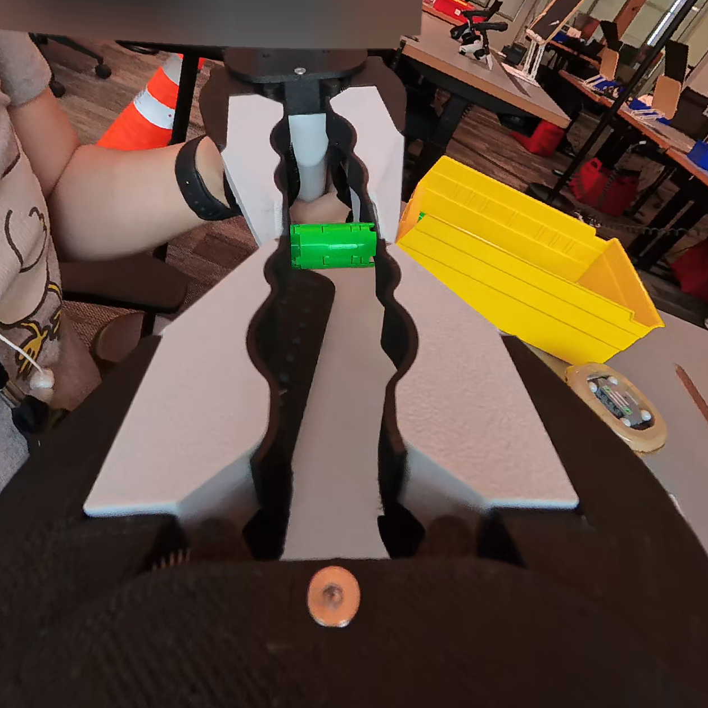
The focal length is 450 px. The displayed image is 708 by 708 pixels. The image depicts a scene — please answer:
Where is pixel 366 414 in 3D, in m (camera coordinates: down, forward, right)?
(0.045, 0.393, 0.010)

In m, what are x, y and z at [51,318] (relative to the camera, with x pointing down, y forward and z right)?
(-0.027, 0.294, -0.200)

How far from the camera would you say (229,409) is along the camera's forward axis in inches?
3.13

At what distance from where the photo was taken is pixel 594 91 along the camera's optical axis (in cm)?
370.4

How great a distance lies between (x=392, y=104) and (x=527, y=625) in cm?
19.8

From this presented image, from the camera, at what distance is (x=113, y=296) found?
0.474m

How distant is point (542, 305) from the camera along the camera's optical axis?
51.2 centimetres

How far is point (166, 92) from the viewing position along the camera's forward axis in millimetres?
1053

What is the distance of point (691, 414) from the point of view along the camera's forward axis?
0.598 m

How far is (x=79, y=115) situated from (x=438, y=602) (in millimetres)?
2327

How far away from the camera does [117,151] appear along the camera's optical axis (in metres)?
0.352

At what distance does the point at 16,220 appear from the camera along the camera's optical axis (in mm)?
253

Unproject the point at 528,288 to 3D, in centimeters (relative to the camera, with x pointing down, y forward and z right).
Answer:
(-7.8, 49.9, 19.2)

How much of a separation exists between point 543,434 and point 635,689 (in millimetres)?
33

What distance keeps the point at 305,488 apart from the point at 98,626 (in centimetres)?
28.3

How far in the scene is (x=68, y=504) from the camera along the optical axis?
0.067 m

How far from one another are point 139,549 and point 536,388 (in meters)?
0.067
